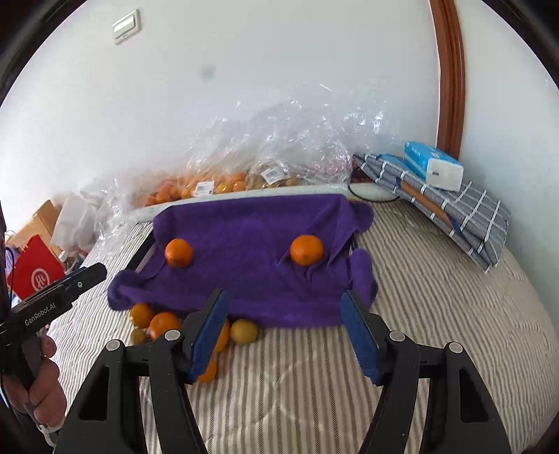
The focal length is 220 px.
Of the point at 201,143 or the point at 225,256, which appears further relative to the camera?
the point at 201,143

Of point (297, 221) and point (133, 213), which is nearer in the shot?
point (297, 221)

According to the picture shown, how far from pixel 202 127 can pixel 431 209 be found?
1.664ft

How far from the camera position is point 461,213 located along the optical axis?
0.234m

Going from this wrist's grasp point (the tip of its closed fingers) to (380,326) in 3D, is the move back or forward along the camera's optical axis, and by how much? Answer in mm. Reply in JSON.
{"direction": "back", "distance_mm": 50}

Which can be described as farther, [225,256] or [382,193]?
[382,193]

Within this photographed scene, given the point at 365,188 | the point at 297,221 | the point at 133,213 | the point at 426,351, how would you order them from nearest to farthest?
the point at 426,351
the point at 297,221
the point at 365,188
the point at 133,213

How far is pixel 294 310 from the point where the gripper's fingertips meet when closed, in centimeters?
7.6

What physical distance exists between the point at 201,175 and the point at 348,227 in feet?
1.192

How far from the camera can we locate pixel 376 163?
0.347 meters

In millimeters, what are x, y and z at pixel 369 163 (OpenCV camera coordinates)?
(161, -139, 365)

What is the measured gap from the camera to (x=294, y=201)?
1.142 feet

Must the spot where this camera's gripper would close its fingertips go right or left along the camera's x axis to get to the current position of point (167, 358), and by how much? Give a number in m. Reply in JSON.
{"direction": "left", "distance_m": 0.041}

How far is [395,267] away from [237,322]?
0.205 meters

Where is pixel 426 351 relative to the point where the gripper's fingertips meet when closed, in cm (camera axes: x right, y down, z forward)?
(5.8, 1.0, -6.4)

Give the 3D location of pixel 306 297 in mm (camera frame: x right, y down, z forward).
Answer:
(26, 66, 231)

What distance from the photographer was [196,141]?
0.457 m

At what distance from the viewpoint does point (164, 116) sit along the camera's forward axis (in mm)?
421

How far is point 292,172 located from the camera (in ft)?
1.278

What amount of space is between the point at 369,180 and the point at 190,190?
0.393 m

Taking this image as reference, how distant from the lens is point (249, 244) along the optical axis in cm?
31.5

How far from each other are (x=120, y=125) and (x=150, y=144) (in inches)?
5.05

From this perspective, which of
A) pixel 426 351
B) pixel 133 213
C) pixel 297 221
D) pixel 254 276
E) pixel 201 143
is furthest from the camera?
pixel 201 143

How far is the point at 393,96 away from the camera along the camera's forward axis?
0.395 meters

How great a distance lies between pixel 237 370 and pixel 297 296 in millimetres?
105

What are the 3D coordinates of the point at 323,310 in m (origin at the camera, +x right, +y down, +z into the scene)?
(0.038, 0.069, 0.193)

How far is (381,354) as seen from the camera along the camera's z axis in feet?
0.214
